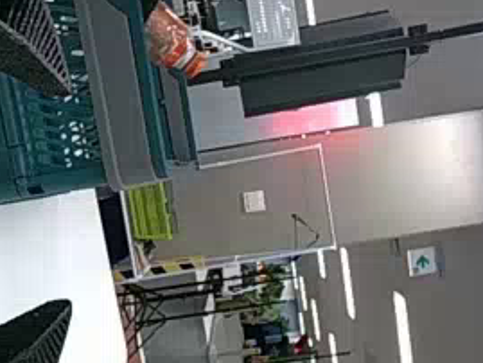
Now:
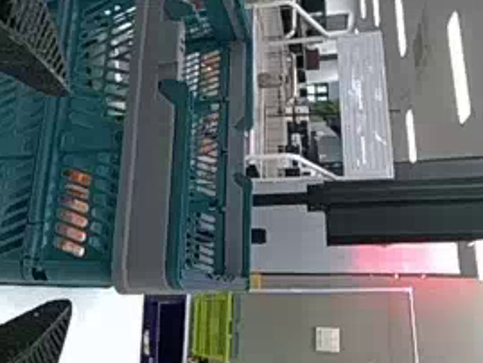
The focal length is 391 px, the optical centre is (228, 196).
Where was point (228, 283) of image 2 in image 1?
[186, 166]
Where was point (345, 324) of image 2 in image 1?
[267, 185]
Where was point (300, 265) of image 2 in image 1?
[221, 140]
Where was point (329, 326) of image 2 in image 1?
[254, 190]
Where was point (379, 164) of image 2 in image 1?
[286, 33]
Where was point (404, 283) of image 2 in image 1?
[313, 141]
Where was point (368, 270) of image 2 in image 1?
[279, 135]
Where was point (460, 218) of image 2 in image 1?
[357, 75]
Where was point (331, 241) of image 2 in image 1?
[248, 113]
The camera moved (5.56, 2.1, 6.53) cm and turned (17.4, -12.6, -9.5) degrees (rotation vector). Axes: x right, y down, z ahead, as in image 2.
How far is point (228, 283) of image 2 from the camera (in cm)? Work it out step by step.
In image 1: (186, 166)
Lens distortion: small
Corrected for the turn = (186, 166) rotated by (-17.4, 12.6, 9.5) degrees = (268, 287)
Disparity in x = 268 - 228 = 40 px
Pixels from centre = 268 - 228 = 40 px
Depth = (focal length * move right - pixels from centre * move ahead) / disparity = (391 * 5.56 - 40 * 6.53) / 40 = (2173.96 - 261.2) / 40 = 1912.76 / 40 = 47.8 cm
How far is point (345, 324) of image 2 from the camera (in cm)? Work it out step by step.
In image 1: (267, 185)
Lens distortion: small
Corrected for the turn = (267, 185) rotated by (-17.4, 12.6, 9.5) degrees = (352, 324)
Disparity in x = 352 - 345 = 7 px, too small to triangulate
Depth by eye ~ 212.3 cm
